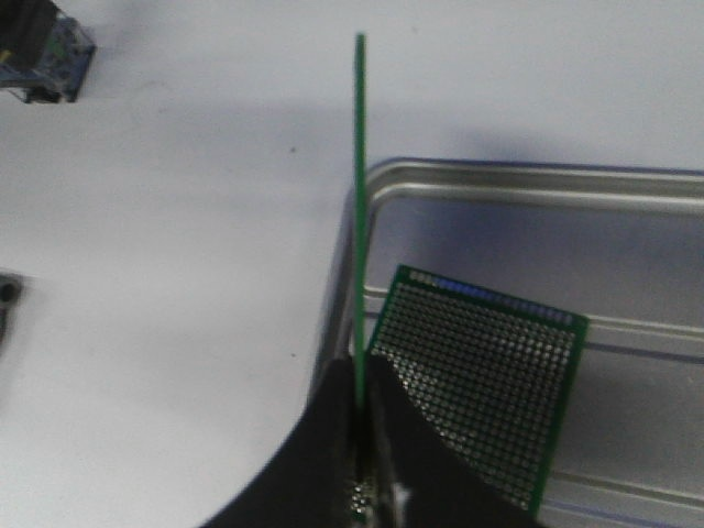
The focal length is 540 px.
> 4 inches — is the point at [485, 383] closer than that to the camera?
No
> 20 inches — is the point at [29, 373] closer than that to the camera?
Yes
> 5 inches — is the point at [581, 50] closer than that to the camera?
No
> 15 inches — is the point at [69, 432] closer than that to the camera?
Yes
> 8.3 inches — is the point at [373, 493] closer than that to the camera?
Yes
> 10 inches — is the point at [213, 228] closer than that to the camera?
Yes
